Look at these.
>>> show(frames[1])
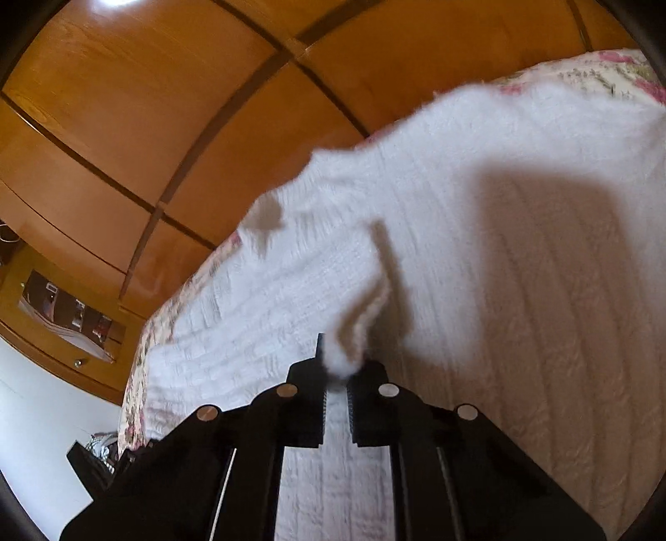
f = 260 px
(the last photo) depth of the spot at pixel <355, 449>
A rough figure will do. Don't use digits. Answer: ninety-five millimetres
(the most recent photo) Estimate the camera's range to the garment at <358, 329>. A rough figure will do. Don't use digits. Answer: one hundred fourteen millimetres
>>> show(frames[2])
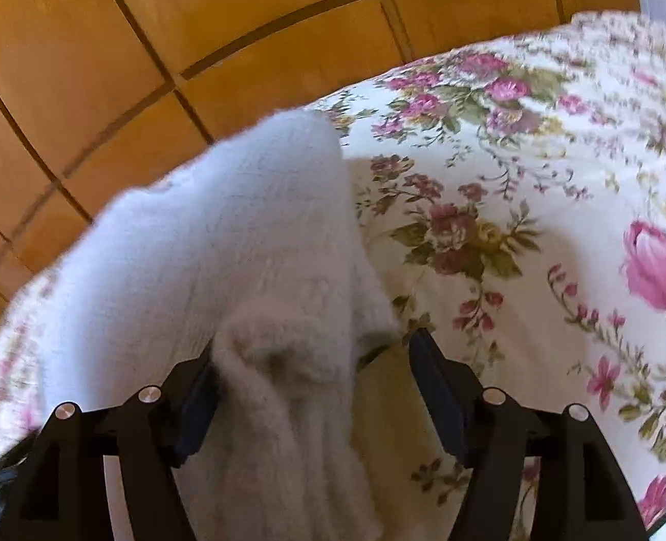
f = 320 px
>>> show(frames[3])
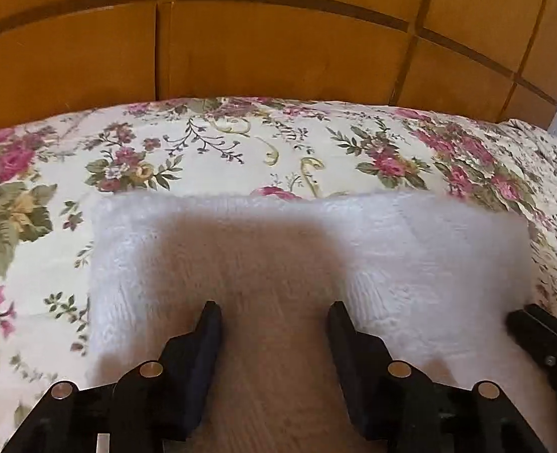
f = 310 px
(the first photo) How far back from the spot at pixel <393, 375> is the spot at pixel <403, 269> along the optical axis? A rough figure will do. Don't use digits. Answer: twenty-two millimetres
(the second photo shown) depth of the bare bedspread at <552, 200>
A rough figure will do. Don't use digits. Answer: one hundred fifty millimetres
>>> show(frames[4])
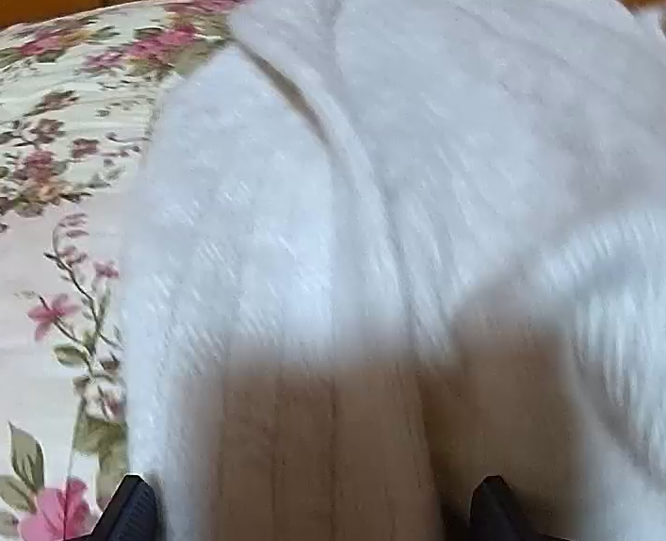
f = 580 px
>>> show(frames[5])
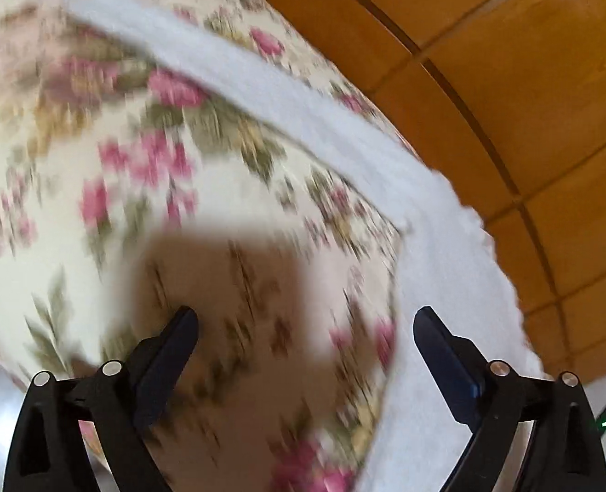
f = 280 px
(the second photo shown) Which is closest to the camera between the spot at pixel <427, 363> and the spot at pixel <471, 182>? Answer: the spot at pixel <427, 363>
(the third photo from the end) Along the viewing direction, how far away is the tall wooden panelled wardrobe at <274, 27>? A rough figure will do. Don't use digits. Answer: three hundred fifty-nine millimetres
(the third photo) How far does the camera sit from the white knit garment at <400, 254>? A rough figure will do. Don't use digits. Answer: one hundred forty-three millimetres
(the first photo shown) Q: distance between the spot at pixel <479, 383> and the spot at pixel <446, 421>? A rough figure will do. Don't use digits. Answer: twenty-four millimetres
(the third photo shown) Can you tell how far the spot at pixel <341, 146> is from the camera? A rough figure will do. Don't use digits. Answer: two hundred ninety-nine millimetres
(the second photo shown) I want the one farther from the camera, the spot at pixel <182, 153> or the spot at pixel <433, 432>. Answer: the spot at pixel <182, 153>
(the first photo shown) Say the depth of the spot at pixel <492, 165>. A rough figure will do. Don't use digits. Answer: one hundred nine millimetres
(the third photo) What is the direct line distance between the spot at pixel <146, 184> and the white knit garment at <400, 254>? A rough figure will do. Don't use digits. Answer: one hundred seventy-six millimetres
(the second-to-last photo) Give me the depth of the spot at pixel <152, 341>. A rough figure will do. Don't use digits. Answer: one hundred forty-nine millimetres
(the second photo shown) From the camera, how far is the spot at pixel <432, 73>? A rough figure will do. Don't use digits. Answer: three hundred twenty-six millimetres
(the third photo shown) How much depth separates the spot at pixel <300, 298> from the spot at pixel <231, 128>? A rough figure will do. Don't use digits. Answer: one hundred sixty-two millimetres
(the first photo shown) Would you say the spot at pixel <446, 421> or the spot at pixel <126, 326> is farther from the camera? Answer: the spot at pixel <126, 326>
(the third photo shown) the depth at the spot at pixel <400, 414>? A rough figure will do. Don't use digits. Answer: fifty-eight millimetres
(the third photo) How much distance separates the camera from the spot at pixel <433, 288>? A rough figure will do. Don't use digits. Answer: one hundred thirty-two millimetres
